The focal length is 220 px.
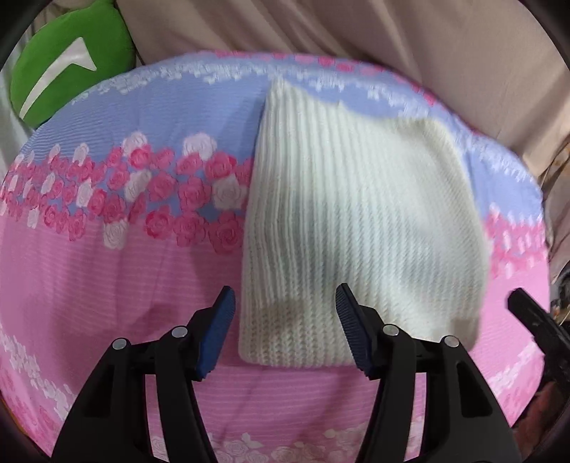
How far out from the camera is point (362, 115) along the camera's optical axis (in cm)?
25.6

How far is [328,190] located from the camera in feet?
0.468

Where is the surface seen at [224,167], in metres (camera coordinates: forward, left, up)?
(0.210, 0.060, 0.066)

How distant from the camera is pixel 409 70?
11.39 inches

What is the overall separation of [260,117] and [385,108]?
0.187 meters

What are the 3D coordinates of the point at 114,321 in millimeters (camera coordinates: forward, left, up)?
(141, 151, -79)

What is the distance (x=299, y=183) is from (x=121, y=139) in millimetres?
232

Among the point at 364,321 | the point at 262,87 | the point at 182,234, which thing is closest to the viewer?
the point at 364,321

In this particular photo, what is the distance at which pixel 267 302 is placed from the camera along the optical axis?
13.9 centimetres

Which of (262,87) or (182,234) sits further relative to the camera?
(262,87)

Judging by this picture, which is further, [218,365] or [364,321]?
[218,365]

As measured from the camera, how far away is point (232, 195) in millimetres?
202

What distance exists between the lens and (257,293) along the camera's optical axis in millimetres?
142

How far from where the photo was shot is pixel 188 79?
0.228 metres

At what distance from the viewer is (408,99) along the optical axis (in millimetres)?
287

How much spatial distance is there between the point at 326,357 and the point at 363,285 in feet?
0.188

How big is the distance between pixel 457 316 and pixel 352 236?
12.8 centimetres

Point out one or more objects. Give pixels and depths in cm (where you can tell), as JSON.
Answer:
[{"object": "folded white knit garment", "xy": [356, 228], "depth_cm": 14.0}, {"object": "green cushion", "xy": [68, 61]}]
